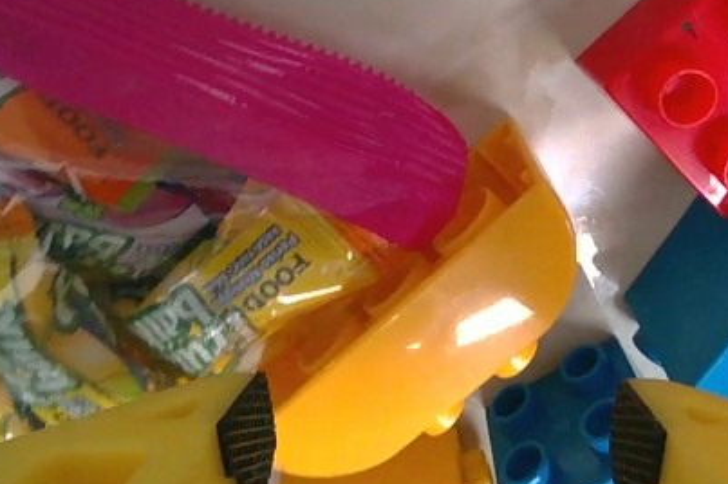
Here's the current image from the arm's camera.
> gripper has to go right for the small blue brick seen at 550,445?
yes
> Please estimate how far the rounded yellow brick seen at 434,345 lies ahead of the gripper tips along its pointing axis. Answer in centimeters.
1.3 cm
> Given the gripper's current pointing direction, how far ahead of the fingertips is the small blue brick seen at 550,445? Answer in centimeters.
2.3 cm
